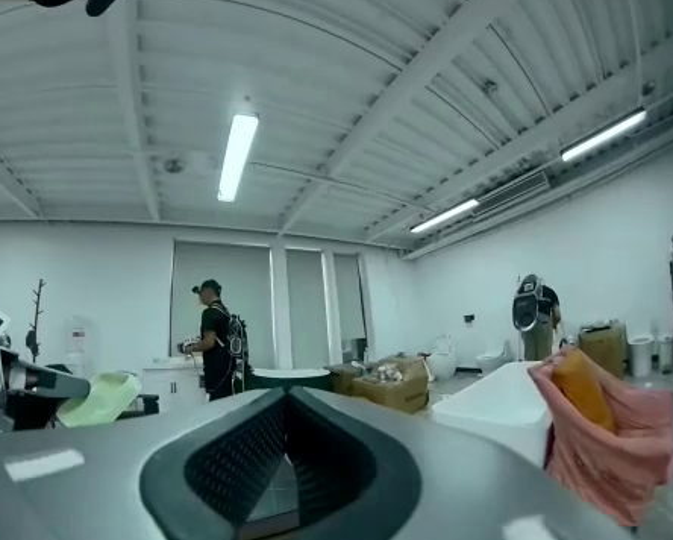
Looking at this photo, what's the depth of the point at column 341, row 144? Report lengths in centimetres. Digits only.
216.8
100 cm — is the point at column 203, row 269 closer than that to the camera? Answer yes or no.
No.
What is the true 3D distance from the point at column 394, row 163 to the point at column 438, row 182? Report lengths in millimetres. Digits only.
928
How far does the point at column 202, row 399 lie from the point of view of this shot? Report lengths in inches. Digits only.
82.8
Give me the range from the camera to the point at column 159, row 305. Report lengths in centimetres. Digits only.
247.2
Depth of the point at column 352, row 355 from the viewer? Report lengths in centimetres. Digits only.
412.2
